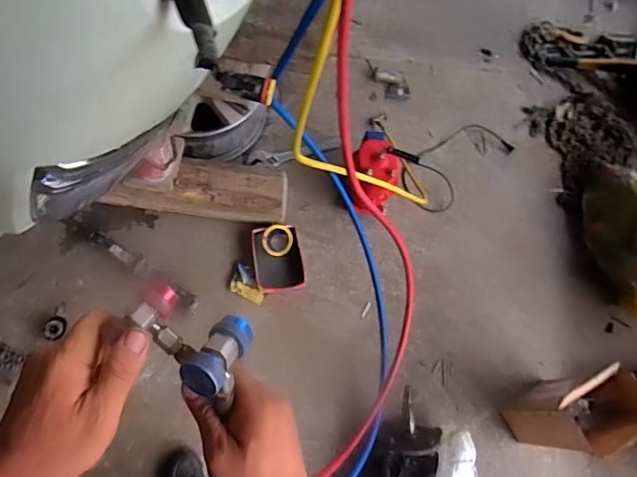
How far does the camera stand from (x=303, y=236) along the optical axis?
151.7cm

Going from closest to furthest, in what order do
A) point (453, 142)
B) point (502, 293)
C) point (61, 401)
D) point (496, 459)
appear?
point (61, 401), point (496, 459), point (502, 293), point (453, 142)

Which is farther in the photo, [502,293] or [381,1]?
[381,1]

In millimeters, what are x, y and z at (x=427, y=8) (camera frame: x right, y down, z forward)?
(417, -888, 1863)

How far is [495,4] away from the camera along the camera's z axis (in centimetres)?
187.6

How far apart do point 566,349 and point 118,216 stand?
4.621ft

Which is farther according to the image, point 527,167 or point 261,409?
point 527,167

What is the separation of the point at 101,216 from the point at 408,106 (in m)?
1.125

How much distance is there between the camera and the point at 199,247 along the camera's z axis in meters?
1.440

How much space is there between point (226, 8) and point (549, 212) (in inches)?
59.76

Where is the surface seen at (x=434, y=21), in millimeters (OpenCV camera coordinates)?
(442, -833, 1854)

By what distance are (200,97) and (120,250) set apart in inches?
20.88

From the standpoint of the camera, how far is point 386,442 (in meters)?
1.208

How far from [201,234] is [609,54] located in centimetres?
160.9

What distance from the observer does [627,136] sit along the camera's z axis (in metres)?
1.695

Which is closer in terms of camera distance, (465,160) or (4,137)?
(4,137)

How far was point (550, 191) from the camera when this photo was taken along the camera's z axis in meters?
1.661

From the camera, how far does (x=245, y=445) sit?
33.1 cm

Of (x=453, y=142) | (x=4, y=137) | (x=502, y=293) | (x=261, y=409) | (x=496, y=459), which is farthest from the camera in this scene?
(x=453, y=142)

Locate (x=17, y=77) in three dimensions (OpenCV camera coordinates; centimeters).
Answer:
(-21.9, -11.8, 32.5)

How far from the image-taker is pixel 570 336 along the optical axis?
1459mm

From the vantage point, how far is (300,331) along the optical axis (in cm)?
139.8

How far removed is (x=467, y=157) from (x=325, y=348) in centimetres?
83.0
